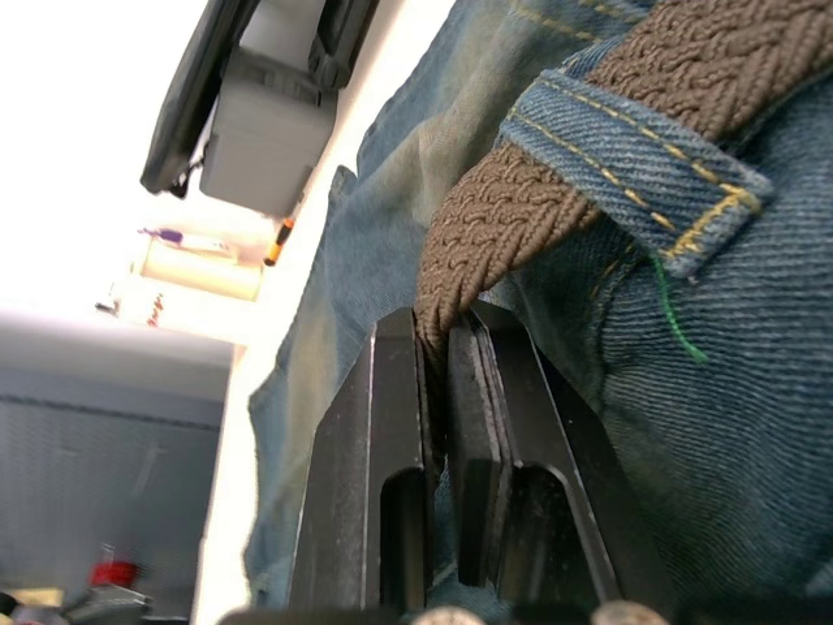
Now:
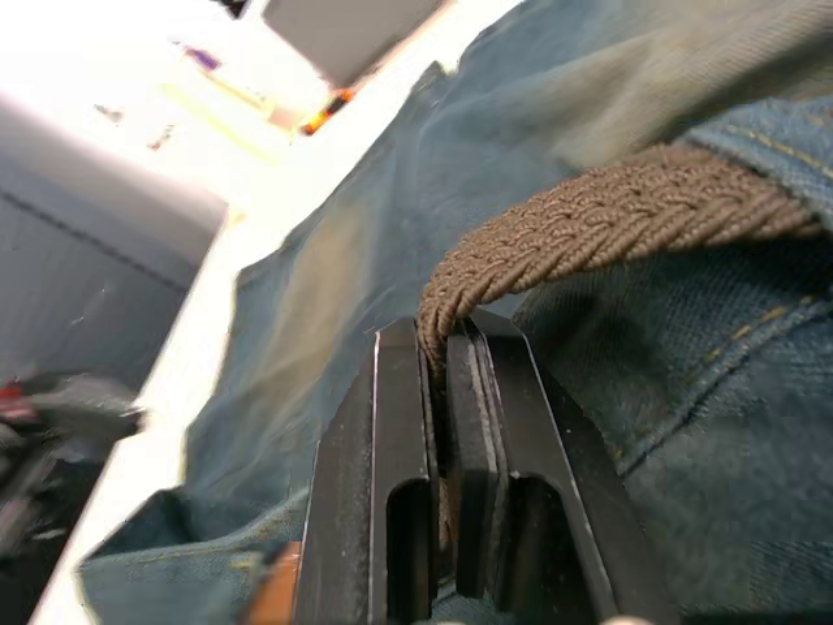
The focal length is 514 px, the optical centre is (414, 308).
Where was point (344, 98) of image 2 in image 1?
[288, 225]
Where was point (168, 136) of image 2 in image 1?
[161, 305]
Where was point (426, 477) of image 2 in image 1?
on the gripper
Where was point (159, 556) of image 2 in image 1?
out of view
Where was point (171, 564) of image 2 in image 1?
out of view
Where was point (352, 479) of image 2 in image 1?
on the gripper
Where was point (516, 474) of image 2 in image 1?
on the gripper
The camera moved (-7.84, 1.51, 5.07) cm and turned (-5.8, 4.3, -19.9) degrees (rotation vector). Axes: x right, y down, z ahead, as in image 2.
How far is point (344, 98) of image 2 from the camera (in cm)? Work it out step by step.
Match in image 1: (288, 225)
Lens distortion: small
With the camera's turn undone = (288, 225) rotated by (5.8, -4.3, 19.9) degrees = (290, 122)
Shift in x = 290 - 344 = -54 px
Pixels from centre = 290 - 414 = -124 px
Depth = (focal length · move right - pixels from centre · move ahead) / shift = (514 · (-7.84) - (-124) · 5.07) / (-54) = (-4029.76 - (-628.68)) / (-54) = -3401.08 / (-54) = 63.0 cm
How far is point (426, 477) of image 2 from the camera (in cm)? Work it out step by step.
Match in image 1: it moves with the camera, so can't triangulate
Depth ≈ 5.8 cm
